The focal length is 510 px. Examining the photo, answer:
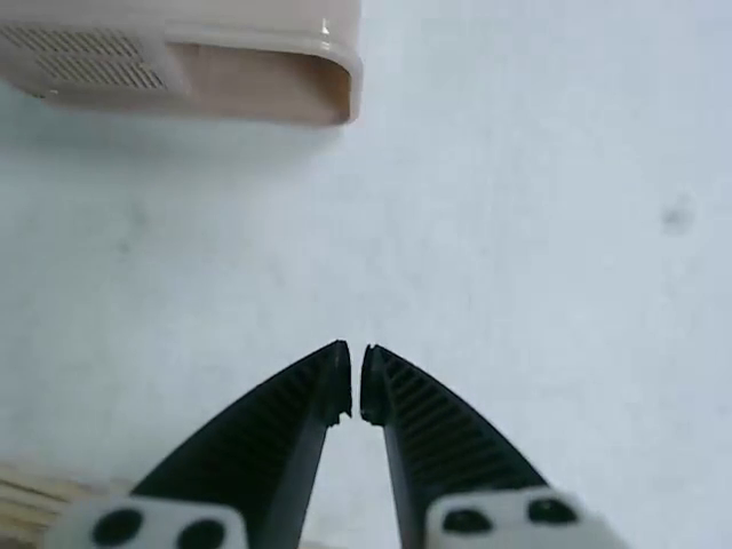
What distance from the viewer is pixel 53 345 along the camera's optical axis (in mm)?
228

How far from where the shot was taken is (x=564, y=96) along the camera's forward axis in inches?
9.67

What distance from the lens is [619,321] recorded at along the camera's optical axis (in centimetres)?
24.3

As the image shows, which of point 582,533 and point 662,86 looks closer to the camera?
point 582,533

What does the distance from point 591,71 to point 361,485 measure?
0.725 ft

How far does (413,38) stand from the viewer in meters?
0.243

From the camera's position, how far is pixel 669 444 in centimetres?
24.2

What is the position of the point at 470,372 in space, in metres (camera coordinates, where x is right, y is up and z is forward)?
(0.043, -0.045, 0.238)

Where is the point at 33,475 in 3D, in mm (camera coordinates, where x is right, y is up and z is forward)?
(-150, -88, 225)

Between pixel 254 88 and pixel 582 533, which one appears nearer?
pixel 582 533

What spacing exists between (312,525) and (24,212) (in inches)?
7.43

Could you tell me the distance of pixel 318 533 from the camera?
0.231 metres

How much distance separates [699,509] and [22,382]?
0.314 metres

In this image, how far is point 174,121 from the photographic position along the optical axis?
23.4 cm

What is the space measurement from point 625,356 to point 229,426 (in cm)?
20.4

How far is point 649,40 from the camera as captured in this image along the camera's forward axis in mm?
249

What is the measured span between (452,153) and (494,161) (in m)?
0.020

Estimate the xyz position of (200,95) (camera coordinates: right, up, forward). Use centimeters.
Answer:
(-7.9, 8.1, 23.2)

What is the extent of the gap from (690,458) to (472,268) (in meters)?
0.136

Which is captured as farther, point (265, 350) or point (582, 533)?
point (265, 350)

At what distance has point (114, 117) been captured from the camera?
23.3 cm
